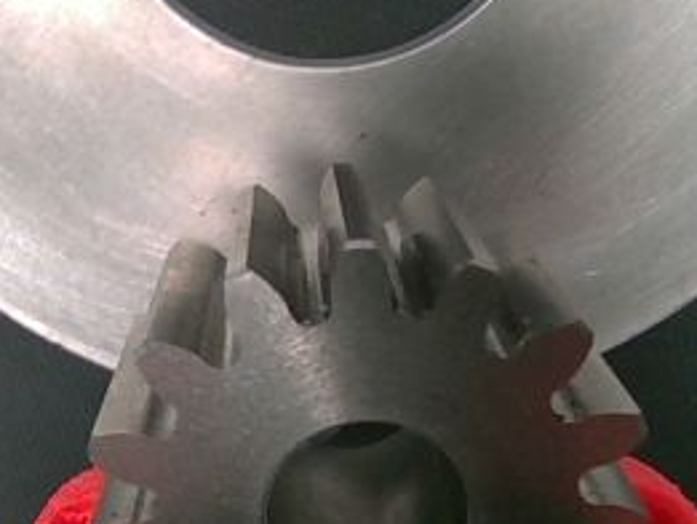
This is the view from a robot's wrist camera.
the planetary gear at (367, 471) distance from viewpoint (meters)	0.089
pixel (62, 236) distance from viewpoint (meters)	0.127
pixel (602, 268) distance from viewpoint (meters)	0.130
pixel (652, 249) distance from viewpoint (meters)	0.130
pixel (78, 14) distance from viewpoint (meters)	0.119
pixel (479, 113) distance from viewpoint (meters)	0.124
